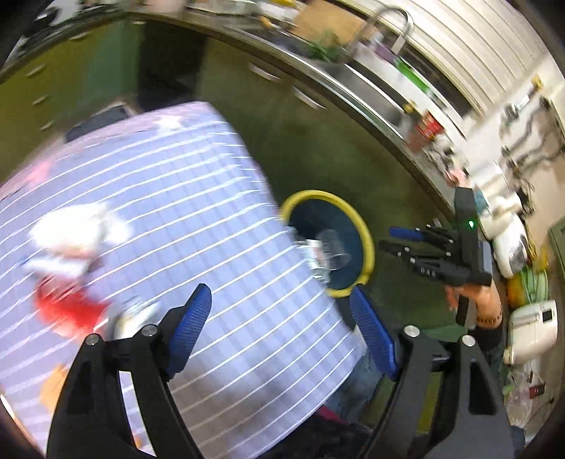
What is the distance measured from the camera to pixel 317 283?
32.1 centimetres

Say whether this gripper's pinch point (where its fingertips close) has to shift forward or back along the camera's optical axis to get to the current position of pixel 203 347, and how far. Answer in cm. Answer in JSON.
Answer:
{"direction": "forward", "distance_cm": 8.7}

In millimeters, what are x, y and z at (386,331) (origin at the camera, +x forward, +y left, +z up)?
(75, -43, -41)

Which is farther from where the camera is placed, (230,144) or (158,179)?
(230,144)

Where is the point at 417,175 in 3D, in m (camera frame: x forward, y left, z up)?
(0.517, -0.394, 0.161)

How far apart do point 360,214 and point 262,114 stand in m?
0.491

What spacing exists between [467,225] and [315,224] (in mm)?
371

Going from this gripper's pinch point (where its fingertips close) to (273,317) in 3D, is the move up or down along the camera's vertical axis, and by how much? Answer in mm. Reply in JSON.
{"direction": "down", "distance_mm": 77}

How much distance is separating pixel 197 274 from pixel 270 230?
0.124 meters

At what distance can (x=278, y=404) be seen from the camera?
0.215 m

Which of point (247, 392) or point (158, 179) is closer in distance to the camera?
point (247, 392)

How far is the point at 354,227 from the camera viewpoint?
0.478 metres

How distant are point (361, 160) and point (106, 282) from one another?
2.195ft

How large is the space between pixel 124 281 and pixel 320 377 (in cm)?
28.8

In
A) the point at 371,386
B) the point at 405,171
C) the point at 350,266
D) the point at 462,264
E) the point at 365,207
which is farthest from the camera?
the point at 371,386

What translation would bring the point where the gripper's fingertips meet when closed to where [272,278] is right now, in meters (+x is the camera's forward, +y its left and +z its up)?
(0.160, 0.010, -0.028)

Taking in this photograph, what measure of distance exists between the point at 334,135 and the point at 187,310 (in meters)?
0.638

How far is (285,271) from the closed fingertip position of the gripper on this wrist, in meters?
0.173

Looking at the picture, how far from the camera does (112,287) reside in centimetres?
19.9

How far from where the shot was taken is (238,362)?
0.225m

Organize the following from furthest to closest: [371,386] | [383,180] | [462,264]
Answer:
[371,386] > [383,180] > [462,264]

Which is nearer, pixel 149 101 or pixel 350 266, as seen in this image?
pixel 350 266

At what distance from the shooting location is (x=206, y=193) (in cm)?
30.3

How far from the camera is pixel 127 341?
6.5 cm

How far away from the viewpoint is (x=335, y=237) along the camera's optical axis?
510mm

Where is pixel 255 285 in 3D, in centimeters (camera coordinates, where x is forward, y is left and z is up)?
(27.7, 3.2, -7.0)

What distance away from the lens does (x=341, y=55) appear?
667mm
